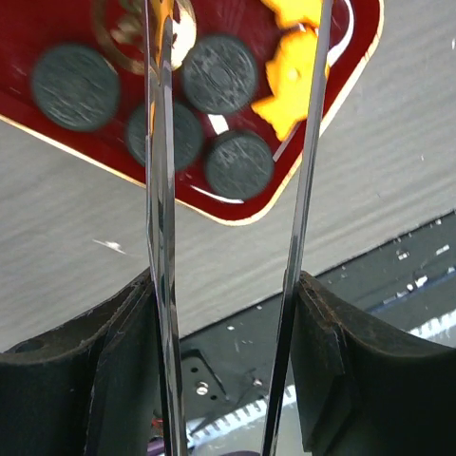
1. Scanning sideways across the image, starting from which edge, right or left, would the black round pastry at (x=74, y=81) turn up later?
right
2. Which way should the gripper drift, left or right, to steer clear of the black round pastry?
right
